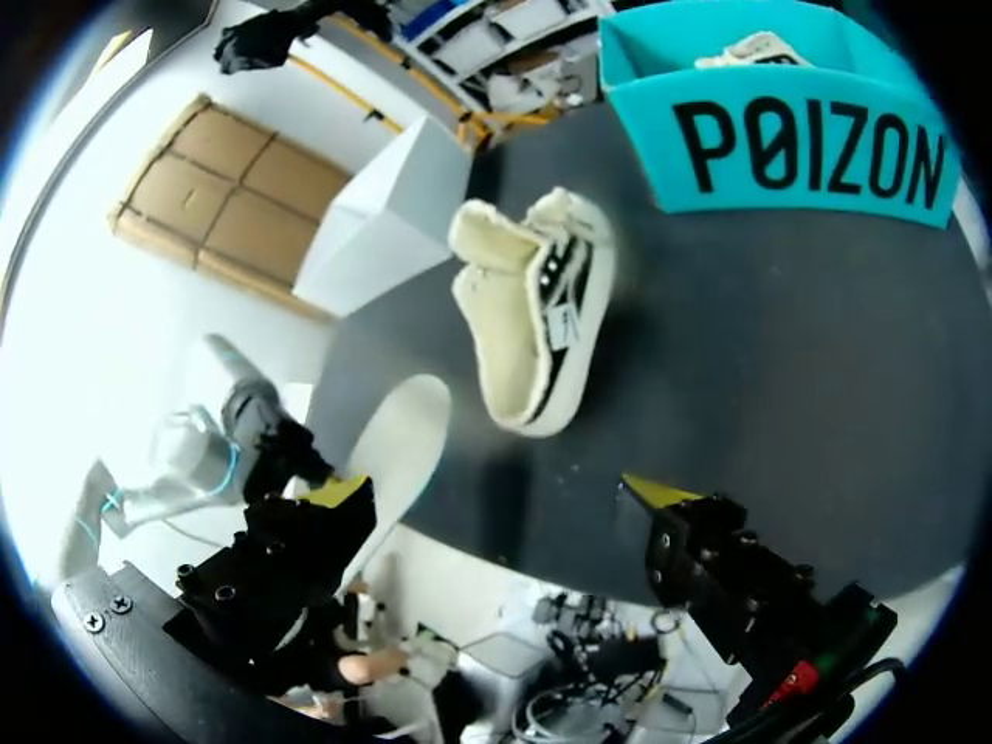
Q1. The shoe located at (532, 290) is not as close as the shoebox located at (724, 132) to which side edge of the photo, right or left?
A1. Right.

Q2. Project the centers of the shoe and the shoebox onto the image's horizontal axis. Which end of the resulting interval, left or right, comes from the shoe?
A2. Left.

